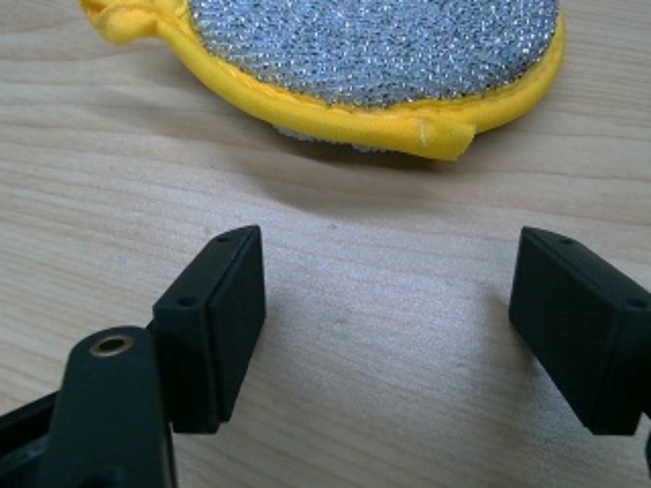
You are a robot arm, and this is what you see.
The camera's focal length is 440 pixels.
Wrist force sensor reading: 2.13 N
How far apart, point to point, are the spot at x=222, y=454 and the spot at x=263, y=165? (Unit: metres) Answer in JSON. Answer: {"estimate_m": 0.077}
Between the spot at x=409, y=324 and the scrubber at x=371, y=51, how far is it? (Unit: metres) Answer in JSON. Answer: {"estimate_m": 0.069}
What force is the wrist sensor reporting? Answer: 2.13 N
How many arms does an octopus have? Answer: An octopus has eight arms.
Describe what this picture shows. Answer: A silver scrubbing pad with yellow trim lies on a pale wood-grain surface, in front of the two black jaws of a gripper.
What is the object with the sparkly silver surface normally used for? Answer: Scrubbing dishes and surfaces clean
camera to the spot at x=51, y=153 distance pls
(Unit: metres) Answer in JSON. Answer: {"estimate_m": 0.137}
Tell me the distance from the viewpoint to the scrubber at x=371, y=51. (Unit: metres) Answer in JSON. Answer: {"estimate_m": 0.112}
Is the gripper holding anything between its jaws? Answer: No, there is nothing between the jaws.
